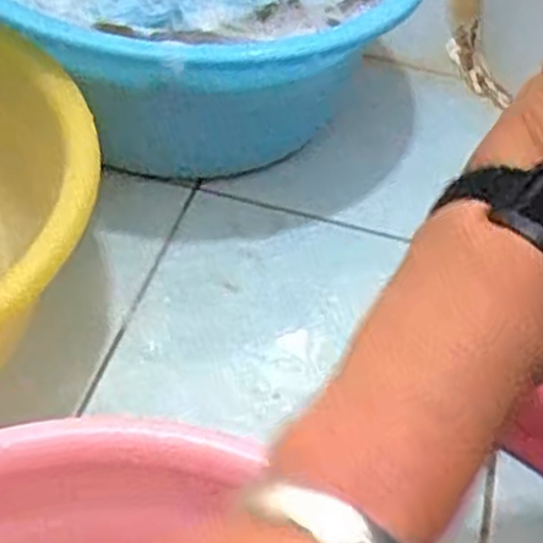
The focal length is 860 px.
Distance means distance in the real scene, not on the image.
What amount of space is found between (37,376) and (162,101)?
0.247 meters

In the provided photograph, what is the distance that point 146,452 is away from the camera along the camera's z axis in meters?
0.472

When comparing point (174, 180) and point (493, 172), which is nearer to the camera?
point (493, 172)

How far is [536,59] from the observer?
95.1cm

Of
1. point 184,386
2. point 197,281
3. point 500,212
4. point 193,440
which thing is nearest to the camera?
point 500,212

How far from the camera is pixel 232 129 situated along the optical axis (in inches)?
30.35

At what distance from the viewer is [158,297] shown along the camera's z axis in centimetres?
71.1

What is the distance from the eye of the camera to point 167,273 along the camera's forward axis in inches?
28.67

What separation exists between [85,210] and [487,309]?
1.113ft

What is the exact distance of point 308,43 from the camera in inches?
26.37

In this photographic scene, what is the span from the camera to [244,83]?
0.694m

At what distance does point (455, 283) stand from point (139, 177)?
541mm

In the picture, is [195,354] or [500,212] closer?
[500,212]

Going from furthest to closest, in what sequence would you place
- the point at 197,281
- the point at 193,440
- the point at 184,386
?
the point at 197,281 → the point at 184,386 → the point at 193,440

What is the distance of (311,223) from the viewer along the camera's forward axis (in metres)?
0.785

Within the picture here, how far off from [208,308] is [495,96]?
1.483ft

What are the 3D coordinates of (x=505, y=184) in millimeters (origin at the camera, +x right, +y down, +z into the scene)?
(85, -32, 313)

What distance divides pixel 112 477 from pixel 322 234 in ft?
1.181

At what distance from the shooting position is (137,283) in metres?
0.713

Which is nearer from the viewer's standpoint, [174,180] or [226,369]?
[226,369]

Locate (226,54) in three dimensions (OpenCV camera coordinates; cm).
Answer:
(-3.5, -16.5, 64.9)

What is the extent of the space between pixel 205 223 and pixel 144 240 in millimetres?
61

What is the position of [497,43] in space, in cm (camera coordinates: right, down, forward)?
(24.9, -25.2, 94.4)
